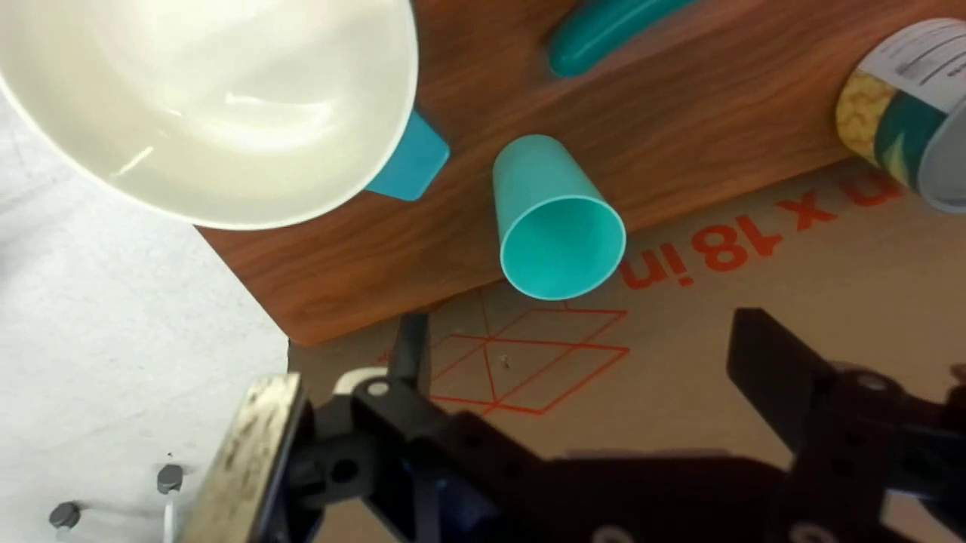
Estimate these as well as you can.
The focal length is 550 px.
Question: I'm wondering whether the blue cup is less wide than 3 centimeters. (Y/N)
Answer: N

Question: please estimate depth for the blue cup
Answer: about 24.0 centimeters

